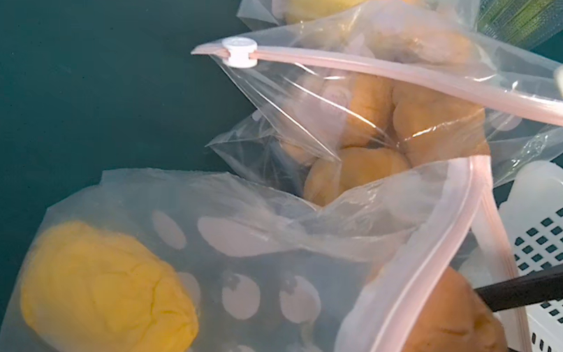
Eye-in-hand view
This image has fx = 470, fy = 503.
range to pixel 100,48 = 0.322 m
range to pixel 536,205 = 0.315 m
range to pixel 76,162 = 0.292 m
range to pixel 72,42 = 0.318 m
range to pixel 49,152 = 0.289 m
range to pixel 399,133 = 0.279 m
